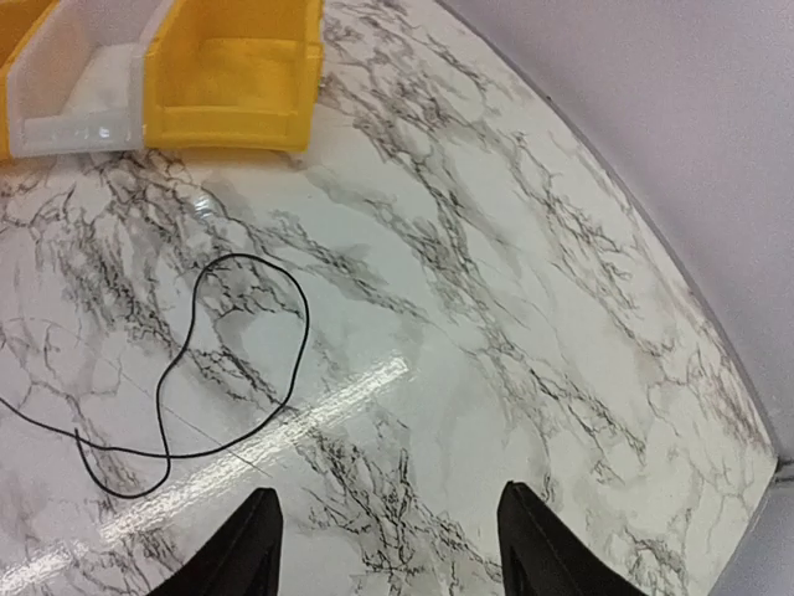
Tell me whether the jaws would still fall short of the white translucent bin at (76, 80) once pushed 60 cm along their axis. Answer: no
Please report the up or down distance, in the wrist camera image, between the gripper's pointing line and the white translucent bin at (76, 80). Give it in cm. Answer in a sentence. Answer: Jog 14 cm up.
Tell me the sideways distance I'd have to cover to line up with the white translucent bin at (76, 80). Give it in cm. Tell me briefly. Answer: About 29 cm left, I think.
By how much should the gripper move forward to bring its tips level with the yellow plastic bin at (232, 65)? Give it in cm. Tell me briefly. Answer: 33 cm from the fingertips.
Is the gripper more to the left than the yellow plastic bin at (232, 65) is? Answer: no
